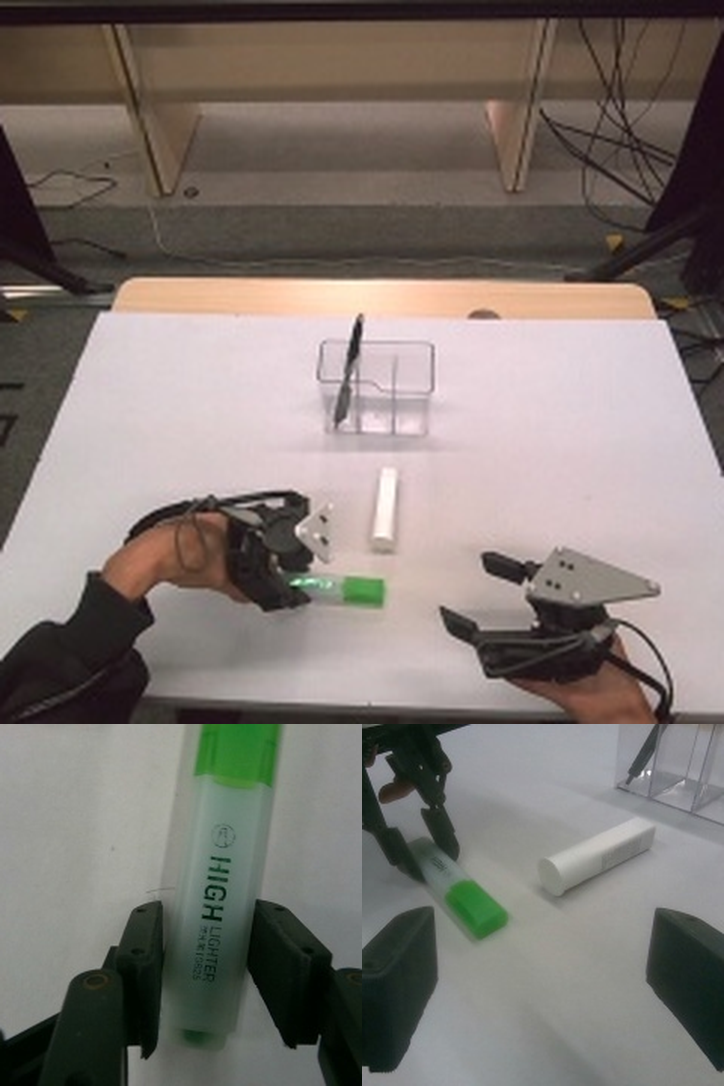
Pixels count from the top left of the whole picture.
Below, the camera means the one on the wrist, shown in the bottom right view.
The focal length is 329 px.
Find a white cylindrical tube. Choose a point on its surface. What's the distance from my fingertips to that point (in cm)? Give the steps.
Where the fingertips would meet: at (538, 924), depth ≈ 11.2 cm
White cylindrical tube: at (597, 855), depth ≈ 21.6 cm
Forward = object depth − fingertip depth = 21.6 − 11.2 = 10.4 cm
Right of the fingertips ≈ 4.8 cm
Down from the fingertips ≈ -3.9 cm
Straight-line distance = √(forward² + right² + down²) = √(10.4² + 4.8² + (-3.9)²) = 12.1 cm
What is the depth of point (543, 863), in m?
0.213
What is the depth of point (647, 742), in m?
0.270
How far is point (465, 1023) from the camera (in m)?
0.162
